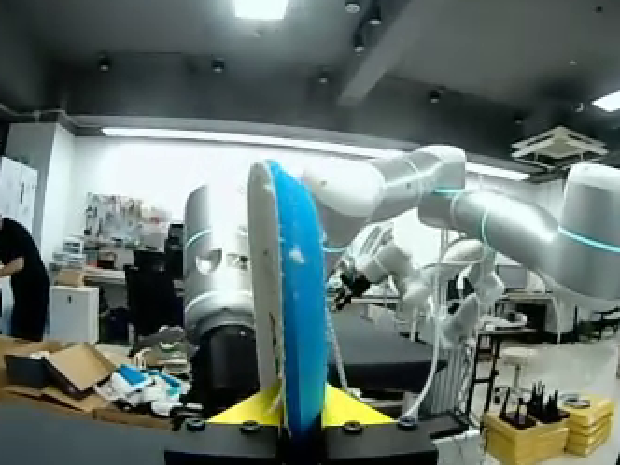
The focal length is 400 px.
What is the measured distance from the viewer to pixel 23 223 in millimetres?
3559

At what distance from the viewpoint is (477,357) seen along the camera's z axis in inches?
74.36

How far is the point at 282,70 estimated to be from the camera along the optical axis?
436.0 centimetres

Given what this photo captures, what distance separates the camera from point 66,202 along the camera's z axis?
4354 millimetres

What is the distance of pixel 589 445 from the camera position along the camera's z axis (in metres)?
1.672

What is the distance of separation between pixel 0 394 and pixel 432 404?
6.504ft

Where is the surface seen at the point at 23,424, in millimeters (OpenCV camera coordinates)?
(-545, 363, 536)

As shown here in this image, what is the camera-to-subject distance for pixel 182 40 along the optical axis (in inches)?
146.37

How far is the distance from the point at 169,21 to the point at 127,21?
44.6 centimetres

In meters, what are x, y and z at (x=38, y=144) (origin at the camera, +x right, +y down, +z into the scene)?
(-3.277, -1.086, 3.874)

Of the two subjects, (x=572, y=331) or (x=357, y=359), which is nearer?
(x=357, y=359)

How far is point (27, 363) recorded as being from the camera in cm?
115.5

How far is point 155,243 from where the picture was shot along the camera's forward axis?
4550mm

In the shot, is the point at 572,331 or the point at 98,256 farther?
the point at 572,331

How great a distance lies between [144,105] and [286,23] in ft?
6.630

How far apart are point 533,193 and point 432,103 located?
2.313 metres

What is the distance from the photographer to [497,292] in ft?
5.357

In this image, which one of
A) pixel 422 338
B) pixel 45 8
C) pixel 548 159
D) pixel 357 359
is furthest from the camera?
pixel 548 159

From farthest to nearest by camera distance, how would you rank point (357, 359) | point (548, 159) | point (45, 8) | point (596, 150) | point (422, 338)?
point (548, 159) → point (596, 150) → point (45, 8) → point (422, 338) → point (357, 359)

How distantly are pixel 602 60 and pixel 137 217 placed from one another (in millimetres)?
5661

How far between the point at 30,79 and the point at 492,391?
18.160 feet

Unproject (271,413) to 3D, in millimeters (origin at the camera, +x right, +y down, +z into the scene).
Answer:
(-10, 46, 93)

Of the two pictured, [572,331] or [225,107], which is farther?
[572,331]
